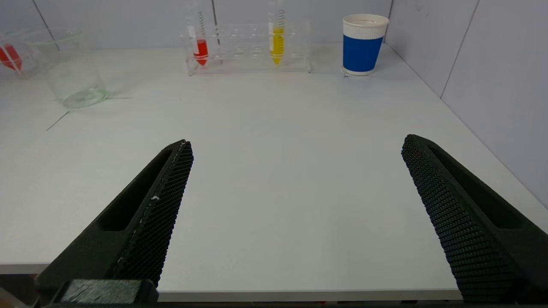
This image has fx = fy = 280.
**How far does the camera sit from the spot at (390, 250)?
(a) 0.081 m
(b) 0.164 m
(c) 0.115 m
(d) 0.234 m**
(d)

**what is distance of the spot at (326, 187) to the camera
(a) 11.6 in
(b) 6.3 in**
(a)

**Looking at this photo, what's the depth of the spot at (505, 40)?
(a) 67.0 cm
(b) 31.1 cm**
(b)

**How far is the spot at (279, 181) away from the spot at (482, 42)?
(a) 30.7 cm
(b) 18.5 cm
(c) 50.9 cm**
(a)

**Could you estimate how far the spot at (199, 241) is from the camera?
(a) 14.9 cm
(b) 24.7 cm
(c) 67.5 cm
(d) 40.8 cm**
(b)

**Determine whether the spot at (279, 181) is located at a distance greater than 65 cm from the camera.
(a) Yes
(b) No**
(b)

